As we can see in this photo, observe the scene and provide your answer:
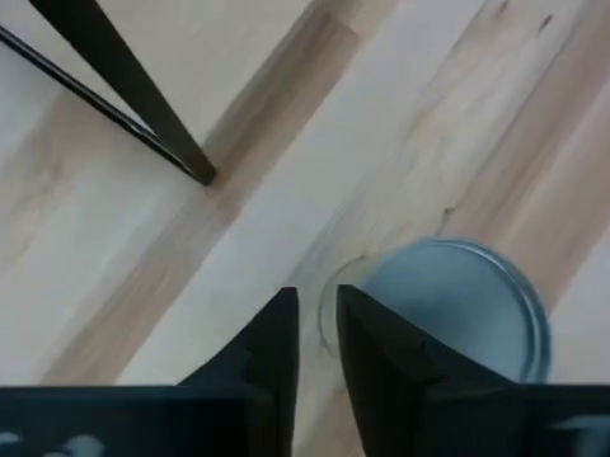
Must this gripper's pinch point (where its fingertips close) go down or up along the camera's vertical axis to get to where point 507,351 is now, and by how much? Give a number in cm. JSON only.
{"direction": "down", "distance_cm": 2.0}

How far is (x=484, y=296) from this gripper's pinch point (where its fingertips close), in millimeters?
67

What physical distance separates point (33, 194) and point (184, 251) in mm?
97

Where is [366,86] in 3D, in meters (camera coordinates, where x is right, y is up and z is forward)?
(0.037, 0.085, 0.252)

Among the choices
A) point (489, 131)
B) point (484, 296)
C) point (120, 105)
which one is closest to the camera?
point (484, 296)

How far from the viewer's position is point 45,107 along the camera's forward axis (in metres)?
0.240

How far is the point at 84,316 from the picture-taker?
0.225 metres

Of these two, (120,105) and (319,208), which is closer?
(120,105)

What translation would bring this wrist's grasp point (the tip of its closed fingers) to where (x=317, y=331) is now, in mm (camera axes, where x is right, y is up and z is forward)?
(4, -38, 121)

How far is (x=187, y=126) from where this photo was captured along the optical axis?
0.197 meters

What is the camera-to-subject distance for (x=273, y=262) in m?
0.235

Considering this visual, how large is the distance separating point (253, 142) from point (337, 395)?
152mm

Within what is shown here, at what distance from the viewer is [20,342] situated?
222 mm

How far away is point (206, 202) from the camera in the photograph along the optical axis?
23.8 cm

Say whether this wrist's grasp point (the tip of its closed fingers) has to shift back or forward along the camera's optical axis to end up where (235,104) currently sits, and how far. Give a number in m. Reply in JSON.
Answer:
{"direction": "forward", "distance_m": 0.092}

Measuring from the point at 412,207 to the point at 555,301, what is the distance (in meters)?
0.096

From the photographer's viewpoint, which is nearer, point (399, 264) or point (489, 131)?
point (399, 264)

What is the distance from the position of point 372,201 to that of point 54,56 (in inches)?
7.31

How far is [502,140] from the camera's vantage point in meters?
0.252

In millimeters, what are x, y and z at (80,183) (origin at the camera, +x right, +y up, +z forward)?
(-133, 27, 235)

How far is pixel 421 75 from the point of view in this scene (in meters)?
0.254

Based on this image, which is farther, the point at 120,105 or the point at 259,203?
the point at 259,203

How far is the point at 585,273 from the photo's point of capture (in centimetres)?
24.3

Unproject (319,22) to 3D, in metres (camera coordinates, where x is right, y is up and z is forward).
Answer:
(0.009, 0.127, 0.255)

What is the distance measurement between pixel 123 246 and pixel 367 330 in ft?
0.633

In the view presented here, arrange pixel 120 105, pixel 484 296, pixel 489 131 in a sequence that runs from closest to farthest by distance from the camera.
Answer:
pixel 484 296 → pixel 120 105 → pixel 489 131

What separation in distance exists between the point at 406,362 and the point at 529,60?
259 millimetres
